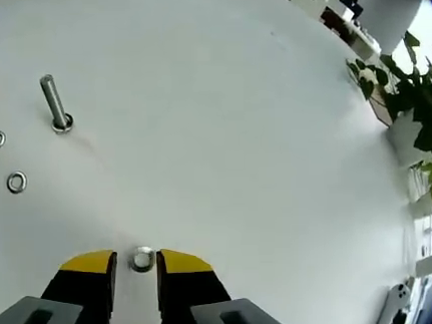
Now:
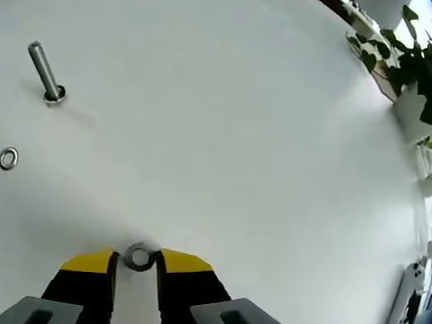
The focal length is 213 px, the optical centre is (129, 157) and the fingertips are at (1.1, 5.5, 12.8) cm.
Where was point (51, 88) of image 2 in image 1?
[60, 118]
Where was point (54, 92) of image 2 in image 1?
[62, 121]
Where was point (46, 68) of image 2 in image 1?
[56, 99]
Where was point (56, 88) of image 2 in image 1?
[64, 117]
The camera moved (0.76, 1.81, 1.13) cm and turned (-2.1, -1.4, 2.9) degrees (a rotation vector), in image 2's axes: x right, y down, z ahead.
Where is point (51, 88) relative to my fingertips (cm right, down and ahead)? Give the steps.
In image 1: (60, 118)
Lens distortion: too large to triangulate
Depth ≈ 15.3 cm
Right of the camera ≈ -6.1 cm
Down from the camera ≈ -5.4 cm
From the fingertips = (right, down, depth) − fingertips = (-6.1, -5.4, 15.3) − (1.1, 5.5, 12.8) = (-7.2, -10.9, 2.5) cm
Would closing now pinch that exact spot? no
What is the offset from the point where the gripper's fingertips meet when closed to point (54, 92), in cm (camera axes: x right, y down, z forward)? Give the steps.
In image 1: (62, 121)
Lens distortion: too large to triangulate
Depth ≈ 15.8 cm
Right of the camera ≈ -6.0 cm
Down from the camera ≈ -5.2 cm
From the fingertips = (right, down, depth) − fingertips = (-6.0, -5.2, 15.8) − (1.1, 5.5, 12.8) = (-7.1, -10.7, 3.0) cm
Would closing now pinch that exact spot? no
